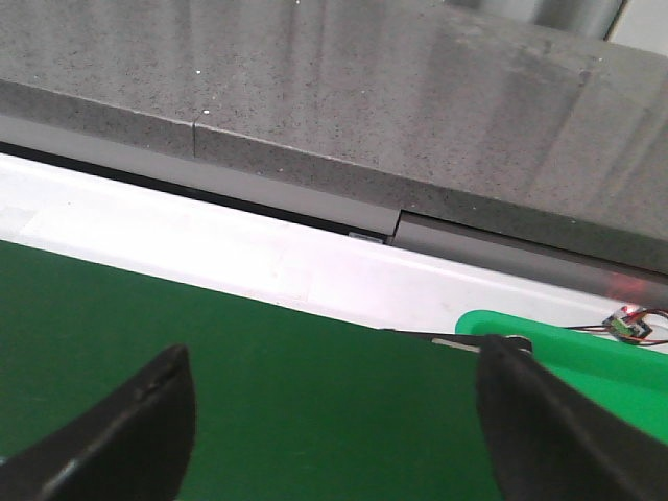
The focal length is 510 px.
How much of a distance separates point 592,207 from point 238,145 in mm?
356

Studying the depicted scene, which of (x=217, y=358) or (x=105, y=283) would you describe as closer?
(x=217, y=358)

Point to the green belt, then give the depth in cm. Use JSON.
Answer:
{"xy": [312, 397], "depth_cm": 33.1}

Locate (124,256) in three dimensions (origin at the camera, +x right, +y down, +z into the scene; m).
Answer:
(-0.193, 0.017, 0.485)

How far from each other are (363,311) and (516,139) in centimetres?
28.4

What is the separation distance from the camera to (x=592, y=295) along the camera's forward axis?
56.0 centimetres

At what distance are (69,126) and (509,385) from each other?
539mm

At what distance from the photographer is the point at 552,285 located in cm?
56.1

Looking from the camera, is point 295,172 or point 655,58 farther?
point 655,58

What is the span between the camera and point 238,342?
351 mm

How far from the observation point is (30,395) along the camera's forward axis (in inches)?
11.83

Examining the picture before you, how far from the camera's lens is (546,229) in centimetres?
50.6

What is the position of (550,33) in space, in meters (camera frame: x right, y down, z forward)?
(0.401, -0.373, 0.945)

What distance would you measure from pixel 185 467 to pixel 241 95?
49.8 cm

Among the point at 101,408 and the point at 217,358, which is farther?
the point at 217,358

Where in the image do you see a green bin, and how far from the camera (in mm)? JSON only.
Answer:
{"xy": [595, 360], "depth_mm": 463}

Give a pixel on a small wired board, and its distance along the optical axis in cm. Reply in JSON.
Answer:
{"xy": [628, 320], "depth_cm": 51.9}

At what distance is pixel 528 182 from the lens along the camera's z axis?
531mm

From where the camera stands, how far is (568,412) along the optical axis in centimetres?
8.1

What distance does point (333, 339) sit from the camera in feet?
1.204
